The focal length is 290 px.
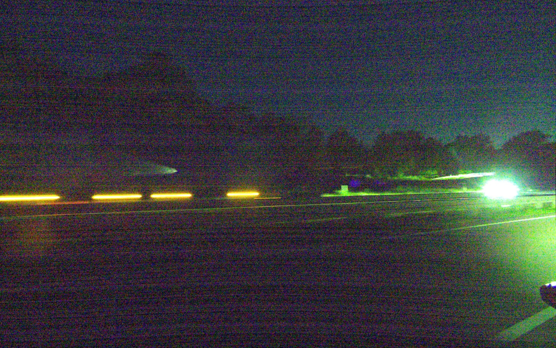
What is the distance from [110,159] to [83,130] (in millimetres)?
1440

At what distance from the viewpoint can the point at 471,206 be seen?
35.1 ft

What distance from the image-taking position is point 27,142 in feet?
34.6

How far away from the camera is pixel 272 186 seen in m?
15.6

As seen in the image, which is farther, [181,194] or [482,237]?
[181,194]

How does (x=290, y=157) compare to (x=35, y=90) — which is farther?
(x=35, y=90)

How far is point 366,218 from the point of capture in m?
9.46

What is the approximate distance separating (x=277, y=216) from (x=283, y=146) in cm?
972

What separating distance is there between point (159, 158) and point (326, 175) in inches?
1657

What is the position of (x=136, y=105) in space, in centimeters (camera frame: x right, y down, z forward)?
(-1319, -619, 2612)

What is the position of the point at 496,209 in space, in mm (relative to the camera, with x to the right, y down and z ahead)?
(9368, 1399, 12345)

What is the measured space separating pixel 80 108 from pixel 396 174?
6951cm

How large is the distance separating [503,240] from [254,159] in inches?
428

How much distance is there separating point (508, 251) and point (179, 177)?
12009mm

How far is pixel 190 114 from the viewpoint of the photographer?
26782 mm

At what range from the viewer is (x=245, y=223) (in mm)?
6184

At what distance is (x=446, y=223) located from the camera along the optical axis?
30.5 ft

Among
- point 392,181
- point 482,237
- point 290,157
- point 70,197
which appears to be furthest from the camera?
point 392,181

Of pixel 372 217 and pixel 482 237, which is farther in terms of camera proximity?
pixel 372 217

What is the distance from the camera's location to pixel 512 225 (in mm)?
9029

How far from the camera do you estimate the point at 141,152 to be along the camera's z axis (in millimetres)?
12404

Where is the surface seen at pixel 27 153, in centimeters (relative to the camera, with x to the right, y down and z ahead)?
(-936, -82, 1056)

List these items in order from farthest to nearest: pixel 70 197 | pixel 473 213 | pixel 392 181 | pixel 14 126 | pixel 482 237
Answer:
pixel 392 181 → pixel 70 197 → pixel 473 213 → pixel 14 126 → pixel 482 237
